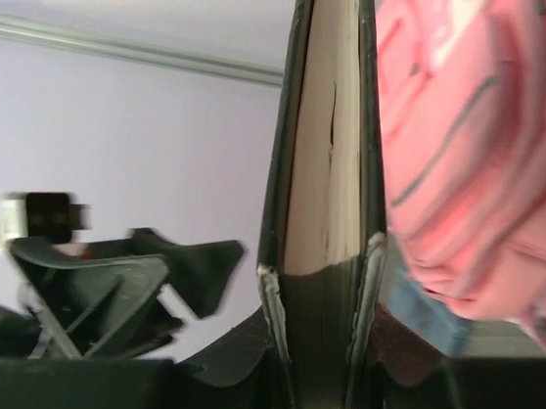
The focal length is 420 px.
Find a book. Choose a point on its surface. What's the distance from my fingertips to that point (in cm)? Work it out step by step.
Where the fingertips would meet: pixel (322, 291), depth ≈ 14.9 cm
Book: pixel (323, 222), depth ≈ 7.6 cm
Forward = object depth − fingertip depth = 7.6 − 14.9 = -7.3 cm
Right of the fingertips ≈ 0.2 cm
Down from the fingertips ≈ -2.1 cm
Total distance = √(forward² + right² + down²) = √((-7.3)² + 0.2² + (-2.1)²) = 7.6 cm
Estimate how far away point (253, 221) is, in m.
0.81
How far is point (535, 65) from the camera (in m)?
0.28
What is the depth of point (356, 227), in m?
0.07
